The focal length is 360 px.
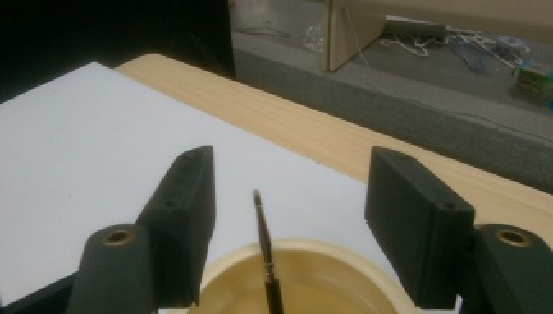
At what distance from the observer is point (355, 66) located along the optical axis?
6.368 ft

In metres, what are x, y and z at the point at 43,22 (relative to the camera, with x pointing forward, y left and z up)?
(0.866, 0.594, 0.343)

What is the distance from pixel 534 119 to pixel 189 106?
5.337ft

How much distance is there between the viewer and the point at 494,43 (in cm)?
206.4

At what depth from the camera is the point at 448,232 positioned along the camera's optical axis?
0.073 metres

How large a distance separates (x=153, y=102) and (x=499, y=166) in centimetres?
152.5

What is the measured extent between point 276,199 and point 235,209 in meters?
0.035

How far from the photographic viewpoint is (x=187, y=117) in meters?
0.400

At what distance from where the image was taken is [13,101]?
1.457ft

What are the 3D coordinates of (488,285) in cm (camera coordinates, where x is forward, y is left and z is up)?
(6.2, -3.6, -2.2)

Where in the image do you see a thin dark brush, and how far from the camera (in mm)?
(269, 275), 139 mm

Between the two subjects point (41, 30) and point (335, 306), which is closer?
point (335, 306)

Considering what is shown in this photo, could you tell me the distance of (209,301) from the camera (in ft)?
0.477

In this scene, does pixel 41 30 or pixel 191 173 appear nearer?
pixel 191 173

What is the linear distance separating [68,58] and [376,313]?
1.079m

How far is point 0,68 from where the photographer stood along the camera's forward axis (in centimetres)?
81.4

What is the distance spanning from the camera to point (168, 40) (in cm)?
130.1

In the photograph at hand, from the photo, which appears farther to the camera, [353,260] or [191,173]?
[353,260]
